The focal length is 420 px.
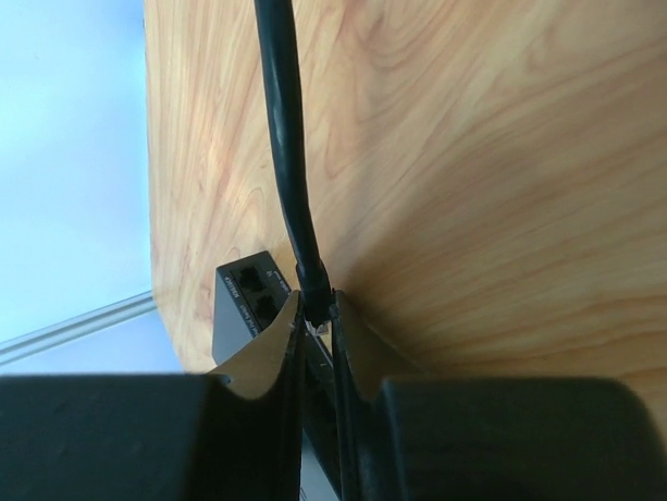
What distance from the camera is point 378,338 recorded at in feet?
0.337

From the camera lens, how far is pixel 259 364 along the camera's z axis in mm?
86

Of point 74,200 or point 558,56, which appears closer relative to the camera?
point 558,56

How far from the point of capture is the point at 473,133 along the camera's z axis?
8.2 centimetres

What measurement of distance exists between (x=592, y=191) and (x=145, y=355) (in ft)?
2.656

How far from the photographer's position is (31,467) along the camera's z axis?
1.16 inches

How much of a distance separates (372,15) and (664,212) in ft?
0.229

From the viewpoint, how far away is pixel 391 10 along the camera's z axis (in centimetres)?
8.9

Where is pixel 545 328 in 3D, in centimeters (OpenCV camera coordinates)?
(4.1, 1.5, 8.2)

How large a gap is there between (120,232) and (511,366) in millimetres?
514

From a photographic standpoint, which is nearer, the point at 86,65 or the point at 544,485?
the point at 544,485

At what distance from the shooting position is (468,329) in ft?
0.330

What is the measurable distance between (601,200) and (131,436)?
0.232ft

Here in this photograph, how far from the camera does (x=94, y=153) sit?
357mm

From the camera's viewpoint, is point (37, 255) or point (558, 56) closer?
point (558, 56)

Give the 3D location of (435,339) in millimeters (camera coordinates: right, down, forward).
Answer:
(27, 23, 112)

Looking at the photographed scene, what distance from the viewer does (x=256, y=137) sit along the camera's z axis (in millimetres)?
166
